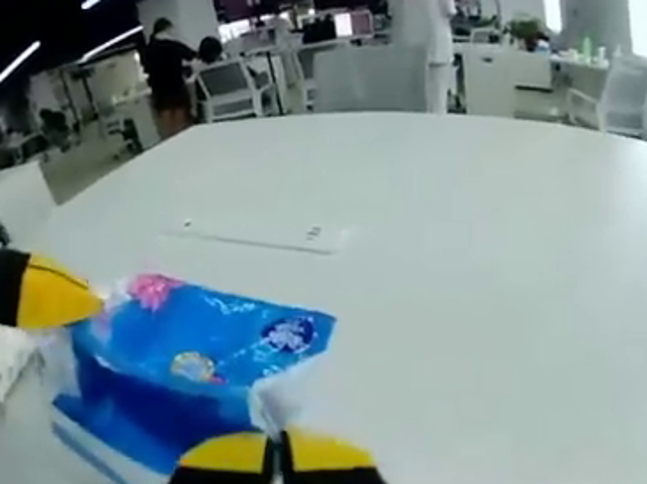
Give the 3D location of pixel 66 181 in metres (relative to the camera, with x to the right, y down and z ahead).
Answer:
(-3.148, -0.825, 3.760)

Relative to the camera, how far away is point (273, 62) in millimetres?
3394

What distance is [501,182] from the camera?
19.67 inches

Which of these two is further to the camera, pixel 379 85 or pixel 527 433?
pixel 379 85

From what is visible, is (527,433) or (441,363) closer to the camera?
(527,433)

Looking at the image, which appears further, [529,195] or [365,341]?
[529,195]

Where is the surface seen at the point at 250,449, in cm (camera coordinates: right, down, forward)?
(-2.0, 6.0, 9.3)

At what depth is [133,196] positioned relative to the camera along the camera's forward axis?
26.68 inches

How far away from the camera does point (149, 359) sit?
5.46 inches

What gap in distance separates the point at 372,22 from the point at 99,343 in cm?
330.9

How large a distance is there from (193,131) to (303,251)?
0.851 metres

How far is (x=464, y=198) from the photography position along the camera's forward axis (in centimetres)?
47.1

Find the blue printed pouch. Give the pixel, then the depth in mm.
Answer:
(179, 368), 133 mm

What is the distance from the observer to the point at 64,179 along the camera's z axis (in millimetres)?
3835

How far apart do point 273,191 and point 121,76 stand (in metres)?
5.573

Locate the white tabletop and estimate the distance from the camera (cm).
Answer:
[541,279], 32.0 cm

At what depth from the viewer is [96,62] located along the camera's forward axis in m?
4.439

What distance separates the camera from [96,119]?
4.697 metres

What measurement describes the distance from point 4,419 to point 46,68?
20.031ft
